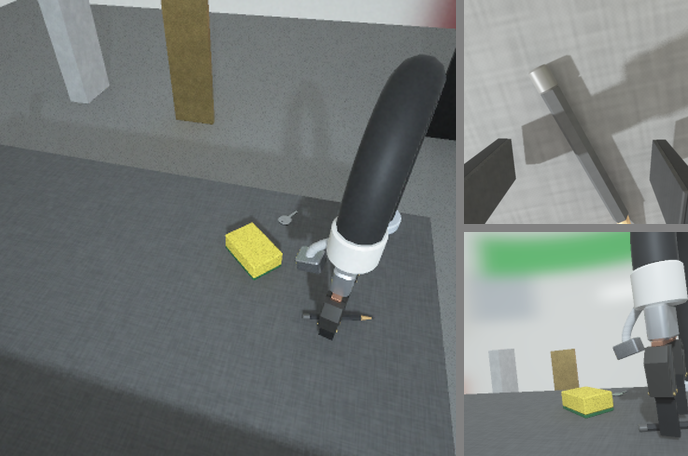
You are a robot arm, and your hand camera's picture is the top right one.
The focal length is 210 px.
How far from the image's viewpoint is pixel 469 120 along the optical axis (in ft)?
0.387

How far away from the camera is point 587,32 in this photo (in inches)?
3.95

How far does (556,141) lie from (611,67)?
0.051 meters

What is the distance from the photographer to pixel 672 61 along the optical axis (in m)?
0.100

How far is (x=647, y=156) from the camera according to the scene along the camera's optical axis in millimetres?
116

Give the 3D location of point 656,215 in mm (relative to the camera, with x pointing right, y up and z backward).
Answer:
(52, -67, -126)

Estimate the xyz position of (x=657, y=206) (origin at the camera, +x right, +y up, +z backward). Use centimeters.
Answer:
(5.2, -6.0, -12.4)

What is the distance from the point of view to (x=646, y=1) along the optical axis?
0.308ft

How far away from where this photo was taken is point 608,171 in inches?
4.72

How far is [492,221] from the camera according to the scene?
0.136 meters

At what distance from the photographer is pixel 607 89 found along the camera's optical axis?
0.351 feet

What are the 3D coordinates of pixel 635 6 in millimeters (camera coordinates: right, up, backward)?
(29, 50, -95)

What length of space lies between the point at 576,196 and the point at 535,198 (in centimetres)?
2.5

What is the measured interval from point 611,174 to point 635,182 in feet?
0.052

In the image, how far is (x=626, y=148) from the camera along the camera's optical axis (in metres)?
0.115
